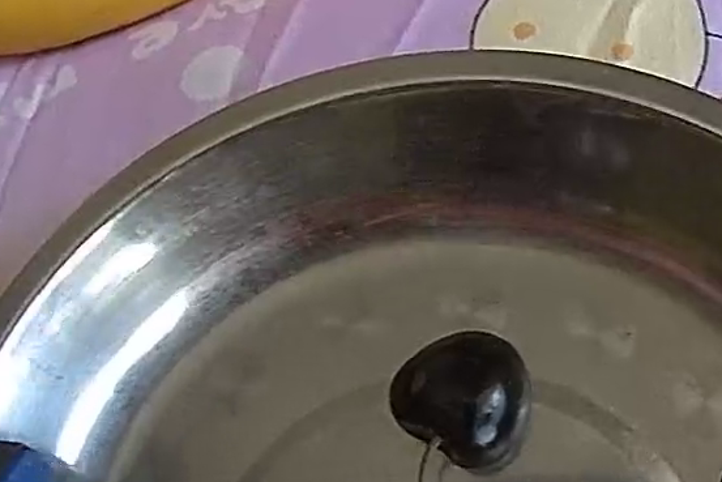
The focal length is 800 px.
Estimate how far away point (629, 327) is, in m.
0.170
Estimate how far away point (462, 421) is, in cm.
15.2
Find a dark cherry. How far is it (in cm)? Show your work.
Location: (462, 397)
Endpoints: (412, 357), (523, 432)
Apparent size = √((523 - 412)² + (432 - 357)²) = 134 px
Real size ≈ 2.7 cm
Distance = focal length × real size / apparent size = 800 × 2.7 / 134 = 16.1 cm
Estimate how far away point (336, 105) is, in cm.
17.0
